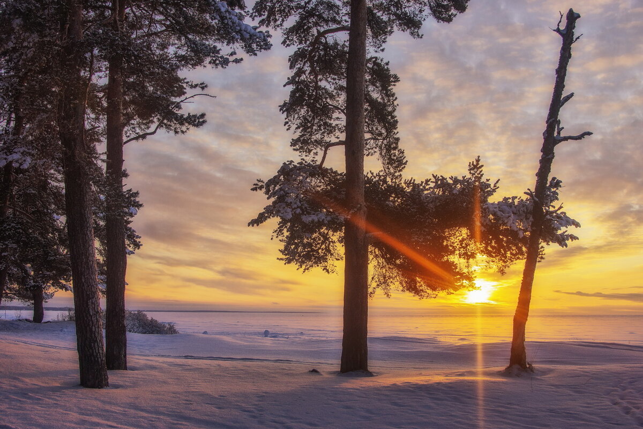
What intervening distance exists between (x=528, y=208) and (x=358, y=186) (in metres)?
5.54

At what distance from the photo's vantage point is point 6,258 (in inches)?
675

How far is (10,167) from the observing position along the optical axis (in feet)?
52.0

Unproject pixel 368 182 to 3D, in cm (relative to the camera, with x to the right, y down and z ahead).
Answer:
(150, -104, 1437)

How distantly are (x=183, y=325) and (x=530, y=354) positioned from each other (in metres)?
38.8

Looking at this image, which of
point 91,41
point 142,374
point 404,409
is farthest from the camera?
point 142,374

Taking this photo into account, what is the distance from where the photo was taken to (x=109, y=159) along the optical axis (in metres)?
12.4

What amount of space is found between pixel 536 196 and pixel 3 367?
1419 centimetres

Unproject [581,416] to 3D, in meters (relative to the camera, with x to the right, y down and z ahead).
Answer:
(4.29, 3.33, 7.43)

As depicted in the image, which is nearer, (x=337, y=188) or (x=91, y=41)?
(x=91, y=41)

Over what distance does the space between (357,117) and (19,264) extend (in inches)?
645

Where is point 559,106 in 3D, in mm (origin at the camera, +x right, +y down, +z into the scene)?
(6617, -2991, 12516)

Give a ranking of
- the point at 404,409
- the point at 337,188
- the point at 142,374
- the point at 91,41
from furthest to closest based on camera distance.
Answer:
the point at 337,188 → the point at 142,374 → the point at 91,41 → the point at 404,409

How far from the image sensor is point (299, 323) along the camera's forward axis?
61.0m

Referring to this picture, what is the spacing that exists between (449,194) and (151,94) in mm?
9764

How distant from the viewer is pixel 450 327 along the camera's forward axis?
150 feet

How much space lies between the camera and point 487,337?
108 feet

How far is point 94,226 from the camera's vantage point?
58.3 ft

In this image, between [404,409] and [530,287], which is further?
[530,287]

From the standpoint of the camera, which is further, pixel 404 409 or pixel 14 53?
pixel 14 53

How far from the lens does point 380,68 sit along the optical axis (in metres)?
14.8

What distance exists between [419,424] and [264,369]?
700cm

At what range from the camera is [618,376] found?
10.8 metres
